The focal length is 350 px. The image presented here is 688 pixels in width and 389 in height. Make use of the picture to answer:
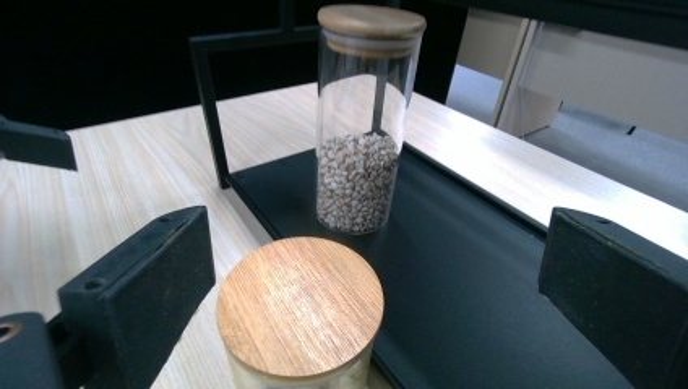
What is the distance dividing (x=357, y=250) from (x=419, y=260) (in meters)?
0.058

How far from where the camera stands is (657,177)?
6.028ft

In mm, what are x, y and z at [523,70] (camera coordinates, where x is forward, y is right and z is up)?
(1934, 991, 685)

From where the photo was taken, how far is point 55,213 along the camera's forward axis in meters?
0.370

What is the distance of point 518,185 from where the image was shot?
46.0 centimetres

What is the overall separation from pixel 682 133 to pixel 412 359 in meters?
1.843

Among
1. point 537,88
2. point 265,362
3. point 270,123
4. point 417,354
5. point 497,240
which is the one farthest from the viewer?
point 537,88

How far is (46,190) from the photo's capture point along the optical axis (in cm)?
40.0

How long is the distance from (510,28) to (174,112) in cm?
197.7

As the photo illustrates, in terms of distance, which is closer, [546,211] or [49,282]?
[49,282]

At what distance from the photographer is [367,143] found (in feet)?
0.956

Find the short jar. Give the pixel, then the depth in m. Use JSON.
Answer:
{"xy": [299, 323], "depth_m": 0.169}

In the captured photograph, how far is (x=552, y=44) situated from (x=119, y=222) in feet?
6.811

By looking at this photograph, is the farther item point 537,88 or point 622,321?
point 537,88

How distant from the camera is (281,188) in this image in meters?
0.406

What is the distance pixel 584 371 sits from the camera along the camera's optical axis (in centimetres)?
25.3

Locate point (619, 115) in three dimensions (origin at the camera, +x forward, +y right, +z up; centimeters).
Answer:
(161.7, 127.3, 36.4)

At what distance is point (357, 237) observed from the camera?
350mm
